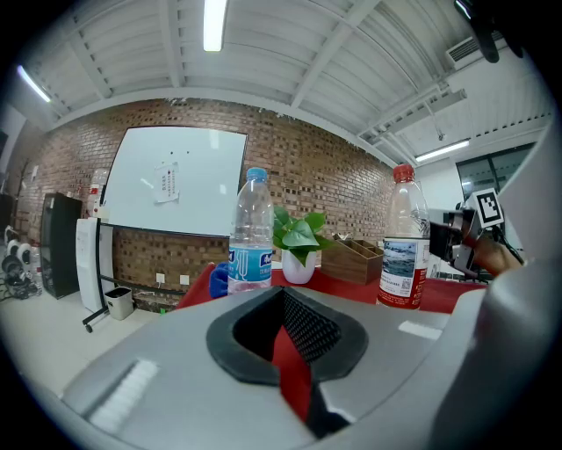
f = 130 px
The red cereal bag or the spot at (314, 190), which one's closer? not in frame
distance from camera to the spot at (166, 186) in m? 0.78
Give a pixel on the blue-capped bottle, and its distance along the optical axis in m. (251, 233), 0.17 meters
